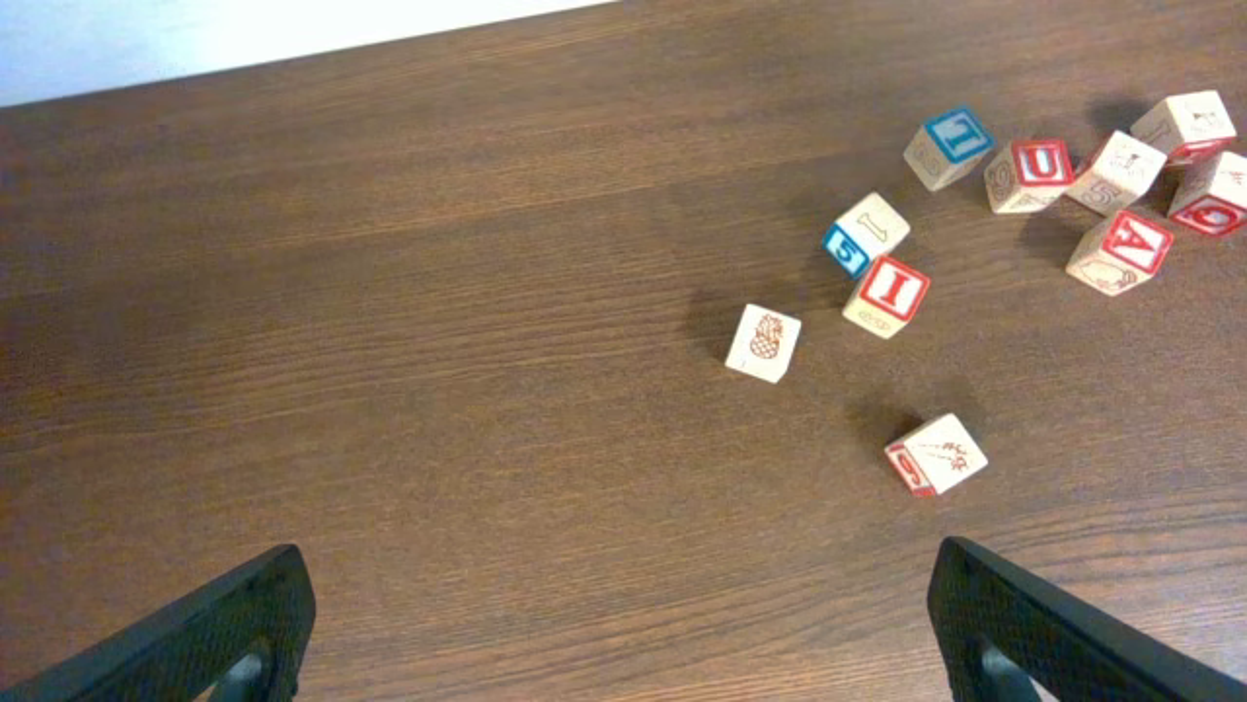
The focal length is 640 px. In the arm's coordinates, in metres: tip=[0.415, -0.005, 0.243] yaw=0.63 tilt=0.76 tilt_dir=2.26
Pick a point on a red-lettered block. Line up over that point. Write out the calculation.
Red-lettered block: pixel (1210, 201)
Spot straight below the gripper: (649, 558)
Error right in the picture: about 0.316 m
Error up in the picture: about 0.193 m
Picture right, in the arm's axes = (cos(yaw), sin(yaw)) = (cos(0.63), sin(0.63)) = (0.808, 0.589)
Picture up, in the arm's axes = (-sin(yaw), cos(yaw)) = (-0.589, 0.808)
Move = error right * picture right + error up * picture up = 0.316 * (0.808, 0.589) + 0.193 * (-0.589, 0.808) = (0.142, 0.342) m
New position = tip + move = (0.415, -0.005) + (0.142, 0.342) = (0.557, 0.337) m
Distance to move = sqrt(0.142^2 + 0.342^2) = 0.370 m
Already lined up (within 0.02 m)? 0.370 >= 0.02, so no
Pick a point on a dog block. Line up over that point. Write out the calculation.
Dog block: pixel (1123, 246)
Spot straight below the gripper: (649, 558)
Error right in the picture: about 0.259 m
Error up in the picture: about 0.163 m
Picture right, in the arm's axes = (cos(yaw), sin(yaw)) = (cos(0.63), sin(0.63)) = (0.808, 0.589)
Picture up, in the arm's axes = (-sin(yaw), cos(yaw)) = (-0.589, 0.808)
Move = error right * picture right + error up * picture up = 0.259 * (0.808, 0.589) + 0.163 * (-0.589, 0.808) = (0.113, 0.284) m
New position = tip + move = (0.415, -0.005) + (0.113, 0.284) = (0.528, 0.279) m
Distance to move = sqrt(0.113^2 + 0.284^2) = 0.306 m
Already lined up (within 0.02 m)? 0.306 >= 0.02, so no
